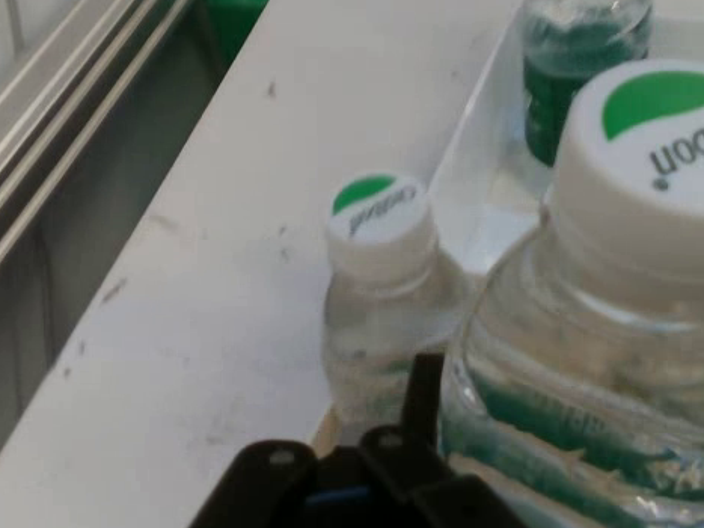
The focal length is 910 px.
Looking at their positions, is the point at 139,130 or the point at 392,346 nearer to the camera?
the point at 392,346

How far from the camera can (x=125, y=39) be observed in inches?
29.33

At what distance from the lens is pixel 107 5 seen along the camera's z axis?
758 millimetres

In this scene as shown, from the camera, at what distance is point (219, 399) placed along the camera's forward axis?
46.1 centimetres

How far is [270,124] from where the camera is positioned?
1.954ft

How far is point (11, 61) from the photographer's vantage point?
2.431 ft

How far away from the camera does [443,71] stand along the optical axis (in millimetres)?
601

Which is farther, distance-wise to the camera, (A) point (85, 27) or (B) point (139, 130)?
(B) point (139, 130)

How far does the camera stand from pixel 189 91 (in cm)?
101.8

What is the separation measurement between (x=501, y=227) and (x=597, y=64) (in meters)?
0.115

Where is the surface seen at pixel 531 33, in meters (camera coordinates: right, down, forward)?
(0.084, -0.108, 0.423)

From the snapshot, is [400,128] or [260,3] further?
[260,3]

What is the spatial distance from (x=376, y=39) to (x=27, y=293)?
0.381 metres

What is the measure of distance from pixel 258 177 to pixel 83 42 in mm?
251

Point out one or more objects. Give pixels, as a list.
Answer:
- held water bottle (615, 374)

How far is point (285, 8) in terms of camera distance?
680mm

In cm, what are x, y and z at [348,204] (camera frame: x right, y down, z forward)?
(-0.1, -1.7, 25.8)

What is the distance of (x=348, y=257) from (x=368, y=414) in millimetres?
63
